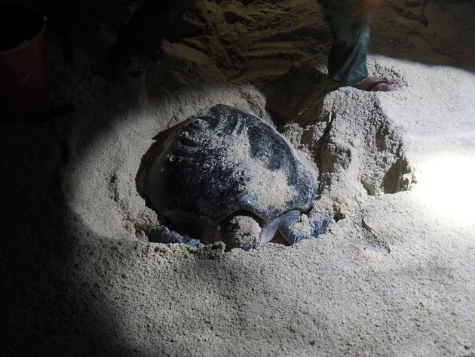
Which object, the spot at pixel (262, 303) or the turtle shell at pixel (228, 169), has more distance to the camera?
turtle shell at pixel (228, 169)
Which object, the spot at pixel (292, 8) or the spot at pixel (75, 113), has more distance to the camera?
spot at pixel (292, 8)
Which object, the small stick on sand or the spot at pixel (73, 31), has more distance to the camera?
spot at pixel (73, 31)
